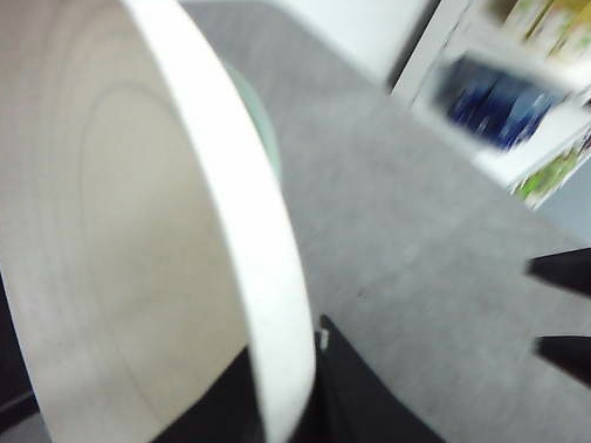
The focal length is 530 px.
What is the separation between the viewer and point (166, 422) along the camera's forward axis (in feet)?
0.59

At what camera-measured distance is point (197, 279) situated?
0.509ft

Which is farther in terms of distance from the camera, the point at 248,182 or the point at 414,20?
the point at 414,20

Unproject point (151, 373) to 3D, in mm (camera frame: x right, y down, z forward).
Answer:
(-50, 53, 186)

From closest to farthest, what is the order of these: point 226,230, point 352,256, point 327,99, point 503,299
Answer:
1. point 226,230
2. point 352,256
3. point 503,299
4. point 327,99

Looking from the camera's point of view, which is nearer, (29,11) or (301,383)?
(301,383)

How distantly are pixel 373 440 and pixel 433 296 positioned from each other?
0.51m

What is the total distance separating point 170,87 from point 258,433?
0.06 meters

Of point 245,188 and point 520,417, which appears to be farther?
point 520,417

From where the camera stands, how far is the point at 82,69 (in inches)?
6.48

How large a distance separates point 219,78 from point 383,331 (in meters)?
0.45

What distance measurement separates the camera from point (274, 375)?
8.1cm

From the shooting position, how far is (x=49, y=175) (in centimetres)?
20.4

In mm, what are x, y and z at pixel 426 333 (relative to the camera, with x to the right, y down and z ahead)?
(129, 111, 526)

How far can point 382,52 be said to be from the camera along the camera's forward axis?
1242 mm

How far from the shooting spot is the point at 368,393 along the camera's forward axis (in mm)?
91

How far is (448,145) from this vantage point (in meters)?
0.83

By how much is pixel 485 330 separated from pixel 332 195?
0.22 m

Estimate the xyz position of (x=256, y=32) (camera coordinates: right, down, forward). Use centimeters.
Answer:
(-6.4, -31.3, 87.0)

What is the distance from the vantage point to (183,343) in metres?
0.17

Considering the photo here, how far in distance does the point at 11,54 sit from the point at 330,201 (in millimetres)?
465

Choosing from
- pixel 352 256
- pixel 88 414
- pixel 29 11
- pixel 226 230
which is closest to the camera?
pixel 226 230

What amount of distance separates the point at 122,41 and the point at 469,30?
1311 millimetres
